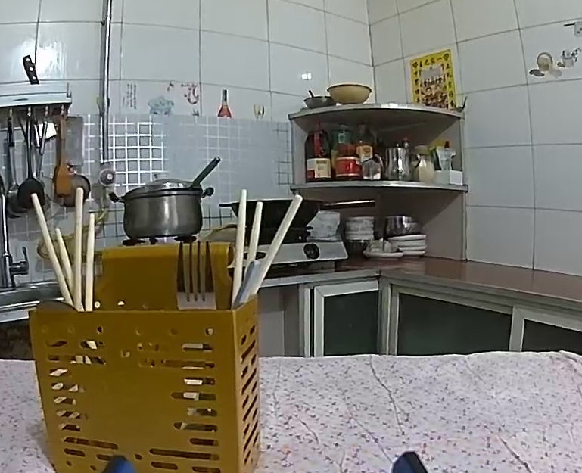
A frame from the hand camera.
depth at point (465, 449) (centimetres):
33
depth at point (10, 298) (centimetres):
121
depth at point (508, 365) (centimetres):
53
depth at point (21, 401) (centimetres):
41
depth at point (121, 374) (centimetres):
28
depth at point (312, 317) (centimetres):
143
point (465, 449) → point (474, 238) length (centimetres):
172
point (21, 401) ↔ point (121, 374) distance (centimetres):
23
